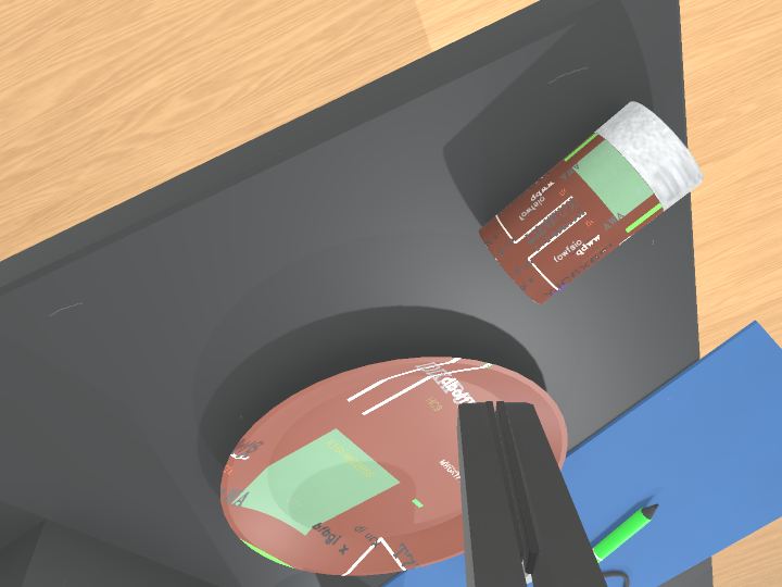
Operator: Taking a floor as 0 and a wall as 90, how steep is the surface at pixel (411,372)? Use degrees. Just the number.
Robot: 28
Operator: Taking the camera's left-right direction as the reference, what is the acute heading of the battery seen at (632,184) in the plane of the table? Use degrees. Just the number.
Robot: 43
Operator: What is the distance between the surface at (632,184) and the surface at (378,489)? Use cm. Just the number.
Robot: 18.8
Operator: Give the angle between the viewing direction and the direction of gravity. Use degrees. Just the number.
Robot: 38
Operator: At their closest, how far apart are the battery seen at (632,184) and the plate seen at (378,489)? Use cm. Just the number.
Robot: 3.7
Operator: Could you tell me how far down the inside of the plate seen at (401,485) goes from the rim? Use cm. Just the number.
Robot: 1.0
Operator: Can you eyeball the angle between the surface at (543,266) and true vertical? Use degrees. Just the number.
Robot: 74
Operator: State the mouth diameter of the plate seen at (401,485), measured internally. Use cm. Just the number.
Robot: 15.6
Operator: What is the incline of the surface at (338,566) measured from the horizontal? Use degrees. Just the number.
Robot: 29
